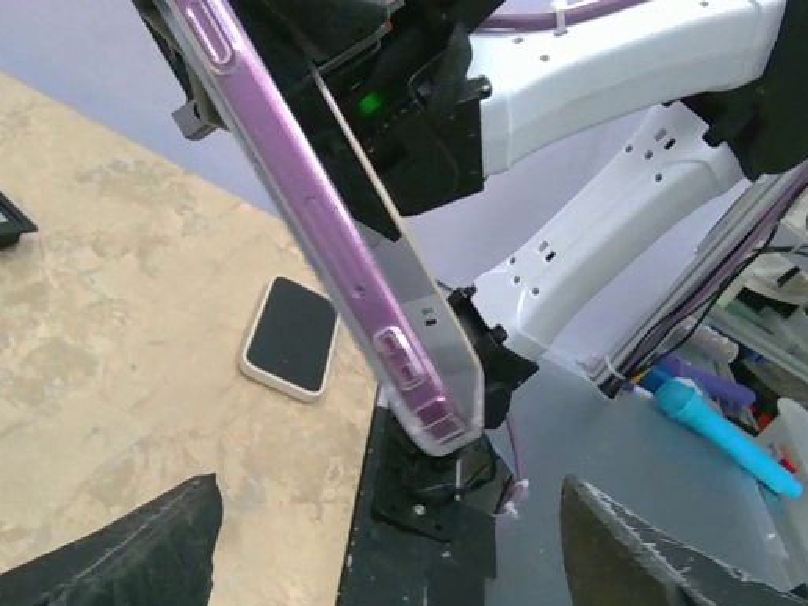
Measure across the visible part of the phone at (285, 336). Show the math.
Physical size ≈ 7.6 cm
Edges: (252, 323), (331, 354)
Size in pixels = √((331 − 252)² + (354 − 323)²) = 85 px
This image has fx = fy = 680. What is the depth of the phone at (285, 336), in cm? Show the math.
Distance = focal length × physical size ÷ size in pixels = 680 × 7.6 ÷ 85 = 60.8 cm
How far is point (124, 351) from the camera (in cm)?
51.0
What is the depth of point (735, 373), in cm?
120.4
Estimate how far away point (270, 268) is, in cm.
69.0
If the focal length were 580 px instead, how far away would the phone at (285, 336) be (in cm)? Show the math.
Distance = focal length × physical size ÷ size in pixels = 580 × 7.6 ÷ 85 = 51.9 cm
